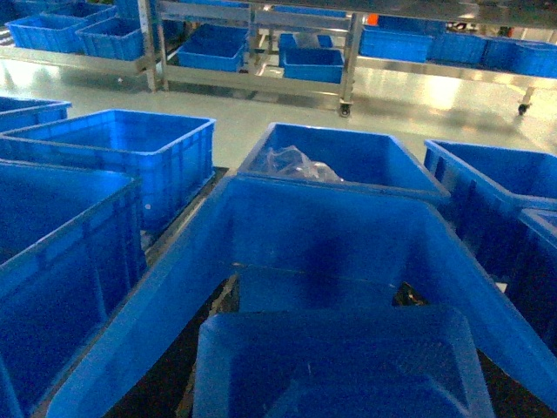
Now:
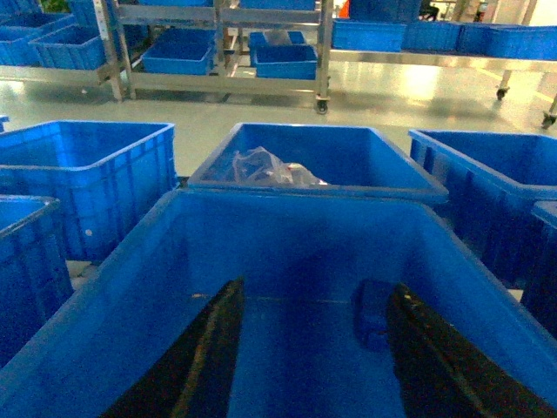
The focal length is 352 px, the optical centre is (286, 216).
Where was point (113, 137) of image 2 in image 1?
[162, 127]
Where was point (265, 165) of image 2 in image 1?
[295, 161]
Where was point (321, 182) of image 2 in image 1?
[342, 180]
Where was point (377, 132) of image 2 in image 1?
[396, 140]
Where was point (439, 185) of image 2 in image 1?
[443, 189]
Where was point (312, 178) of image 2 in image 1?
[335, 176]
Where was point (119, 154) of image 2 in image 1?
[175, 143]
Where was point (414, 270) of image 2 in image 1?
[416, 255]
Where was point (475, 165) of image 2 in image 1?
[477, 175]
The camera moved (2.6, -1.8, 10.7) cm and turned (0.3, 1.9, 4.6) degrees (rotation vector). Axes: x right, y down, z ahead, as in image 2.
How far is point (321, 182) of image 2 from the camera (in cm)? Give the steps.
Match in image 1: (342, 180)
Lens distortion: small
Without the rotation = (342, 180) rotated by (-0.3, -1.9, -4.6) degrees = (327, 178)
Parallax in x = 327 - 321 = 6 px, too small to triangulate
Depth ≈ 77.8 cm
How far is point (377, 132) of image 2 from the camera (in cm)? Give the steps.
Match in image 1: (396, 140)
Lens distortion: small
Without the rotation = (396, 140) rotated by (-0.3, -1.9, -4.6) degrees = (377, 135)
Parallax in y = 135 - 132 = 3 px, too small to triangulate
Depth ≈ 82.6 cm
